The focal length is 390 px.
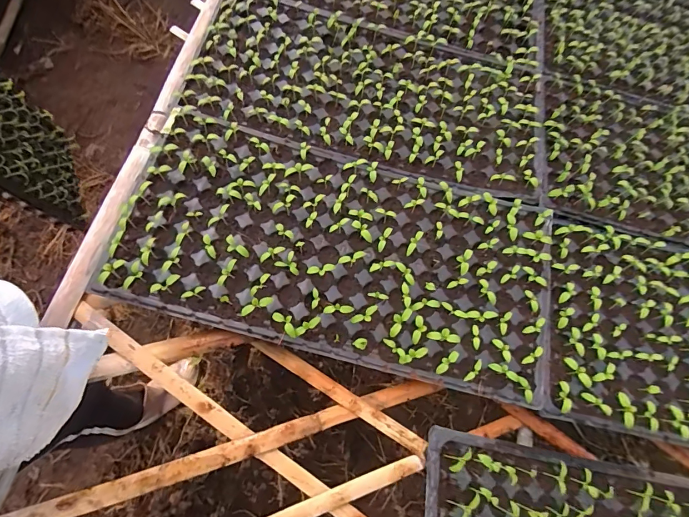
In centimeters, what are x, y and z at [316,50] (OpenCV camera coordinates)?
(-4.9, -37.1, 70.3)

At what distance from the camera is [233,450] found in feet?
1.629

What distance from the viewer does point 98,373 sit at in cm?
49.7

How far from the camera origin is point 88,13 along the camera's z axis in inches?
73.39

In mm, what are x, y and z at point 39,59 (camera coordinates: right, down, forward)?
(-1375, -897, 1775)

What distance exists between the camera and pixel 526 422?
0.561m

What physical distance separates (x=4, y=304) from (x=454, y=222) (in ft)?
1.787

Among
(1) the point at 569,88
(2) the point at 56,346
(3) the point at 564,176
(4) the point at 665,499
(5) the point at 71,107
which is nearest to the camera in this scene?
(2) the point at 56,346

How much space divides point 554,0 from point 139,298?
3.399 ft

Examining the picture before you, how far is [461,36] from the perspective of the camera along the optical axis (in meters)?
0.796

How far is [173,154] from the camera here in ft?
1.907

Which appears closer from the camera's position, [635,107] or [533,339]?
[533,339]

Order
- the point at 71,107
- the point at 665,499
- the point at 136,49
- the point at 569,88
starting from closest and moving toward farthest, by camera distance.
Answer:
the point at 665,499
the point at 569,88
the point at 71,107
the point at 136,49

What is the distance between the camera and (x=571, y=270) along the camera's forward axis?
60.4 centimetres

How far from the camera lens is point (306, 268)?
1.810 ft

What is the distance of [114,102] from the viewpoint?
1.648m

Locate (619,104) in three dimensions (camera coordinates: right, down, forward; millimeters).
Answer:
(546, -306, 781)

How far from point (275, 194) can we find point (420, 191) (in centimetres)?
22.5

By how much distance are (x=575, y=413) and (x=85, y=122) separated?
6.388ft

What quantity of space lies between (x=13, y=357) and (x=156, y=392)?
106.9 centimetres

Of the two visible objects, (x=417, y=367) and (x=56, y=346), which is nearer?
(x=56, y=346)

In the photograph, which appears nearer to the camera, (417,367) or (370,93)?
(417,367)

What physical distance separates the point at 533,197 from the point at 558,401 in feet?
1.051
